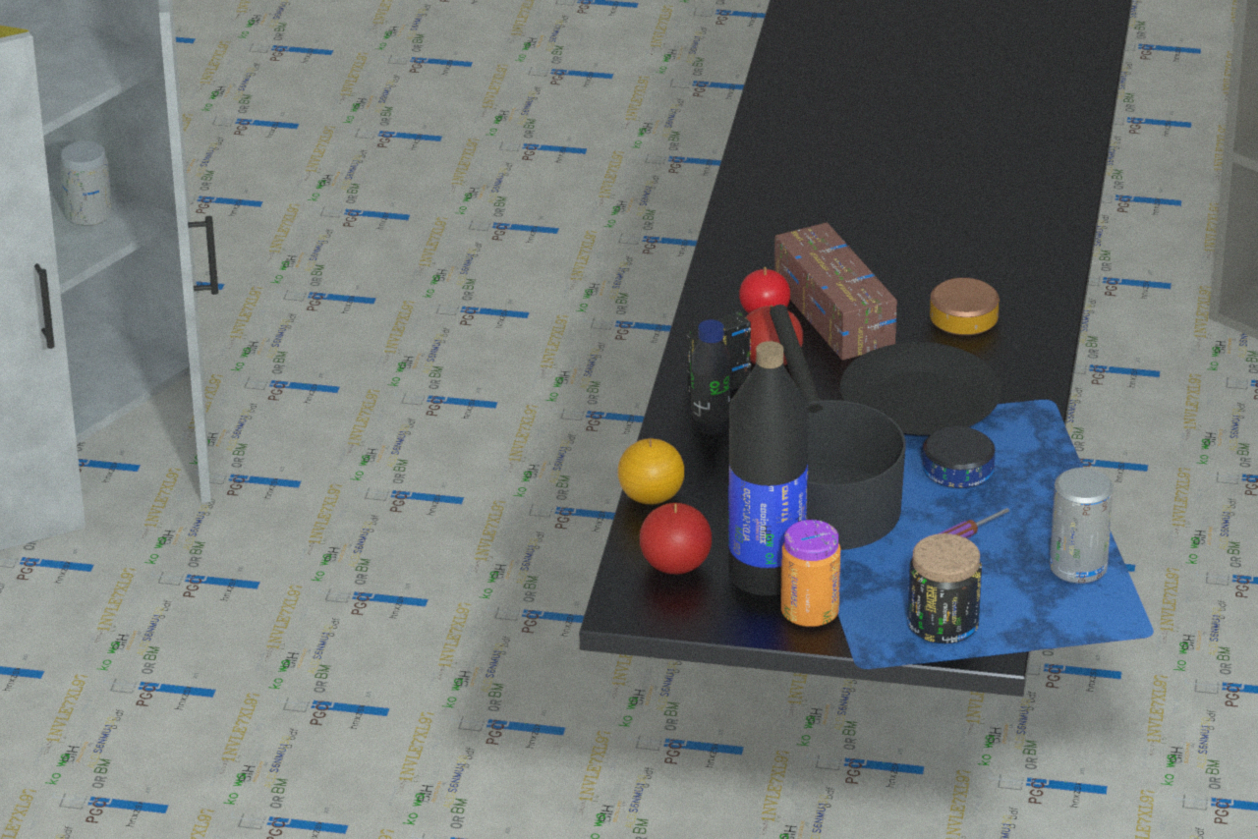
Which is at a greater distance from the camera, the bottle at 766,471 or the surface at 956,755? Reply in plain English.
Answer:
Out of the bottle at 766,471 and the surface at 956,755, the one further from the camera is the surface at 956,755.
Distance between the bottle at 766,471 and the jar at 811,573 please
Reply in plain English.
Answer:
The 3D distance between the bottle at 766,471 and the jar at 811,573 comes to 0.12 meters.
Give the depth of the jar at 811,573 relative to the camera. Reply in plain English.
Answer:
The z-distance from the camera to the jar at 811,573 is 4.56 meters.
Which one's further back, the surface at 788,541 or the surface at 580,694? Reply in plain English.
Answer:
Between the surface at 788,541 and the surface at 580,694, the greater distance from the camera belongs to the surface at 580,694.
